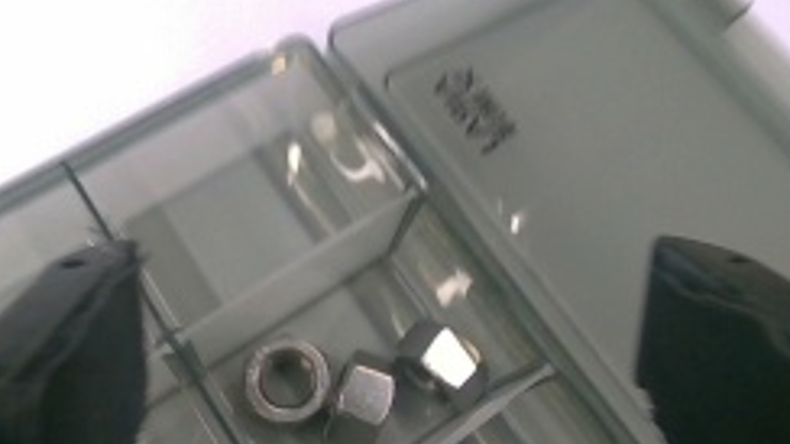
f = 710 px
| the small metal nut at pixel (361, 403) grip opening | 0.014 m |
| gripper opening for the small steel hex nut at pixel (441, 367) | 0.016 m |
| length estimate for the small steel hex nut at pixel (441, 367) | 0.025 m |
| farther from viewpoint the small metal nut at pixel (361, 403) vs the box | The box |
